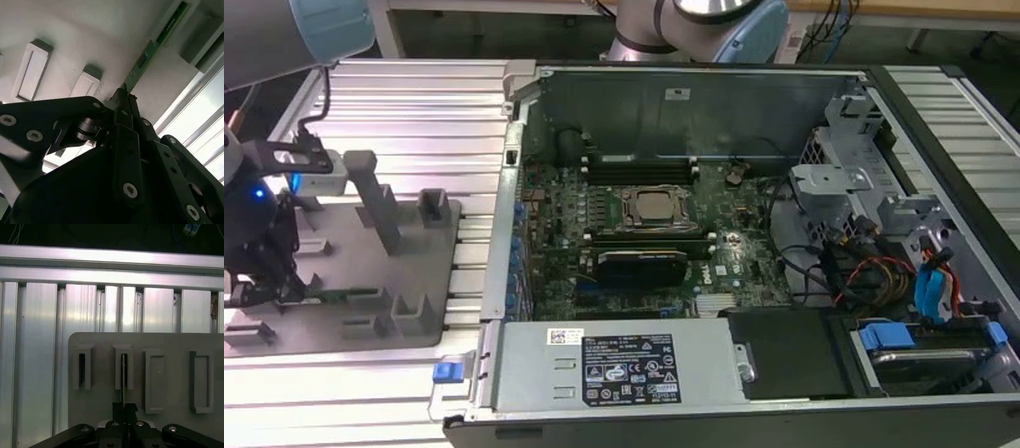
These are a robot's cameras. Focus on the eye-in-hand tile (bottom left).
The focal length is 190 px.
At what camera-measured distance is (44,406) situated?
0.18m

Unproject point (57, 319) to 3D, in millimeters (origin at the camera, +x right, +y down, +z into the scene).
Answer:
(-55, -17, 188)

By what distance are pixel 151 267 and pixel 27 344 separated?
14.9cm

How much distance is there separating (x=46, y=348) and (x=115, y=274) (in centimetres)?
10.2

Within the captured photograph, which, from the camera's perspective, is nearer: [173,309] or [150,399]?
[150,399]

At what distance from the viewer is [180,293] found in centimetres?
19.4

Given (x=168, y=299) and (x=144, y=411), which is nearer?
(x=144, y=411)

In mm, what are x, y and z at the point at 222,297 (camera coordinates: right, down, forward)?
(117, -40, 194)

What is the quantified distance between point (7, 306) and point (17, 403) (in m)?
0.10

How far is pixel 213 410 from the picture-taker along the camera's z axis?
171 mm

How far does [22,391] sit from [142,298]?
0.15m

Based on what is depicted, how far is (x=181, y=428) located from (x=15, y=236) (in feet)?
4.07

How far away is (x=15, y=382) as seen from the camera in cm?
18.4

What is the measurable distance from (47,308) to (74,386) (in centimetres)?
8.4

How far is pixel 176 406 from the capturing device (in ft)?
0.59

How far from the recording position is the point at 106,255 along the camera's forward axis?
18.8 cm

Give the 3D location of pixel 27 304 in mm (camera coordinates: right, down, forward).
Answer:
(-86, -32, 187)

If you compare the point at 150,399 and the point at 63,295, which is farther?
the point at 63,295

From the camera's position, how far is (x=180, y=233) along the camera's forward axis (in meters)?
1.05

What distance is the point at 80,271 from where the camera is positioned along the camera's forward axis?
0.19 meters

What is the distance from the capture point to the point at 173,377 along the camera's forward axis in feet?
0.59
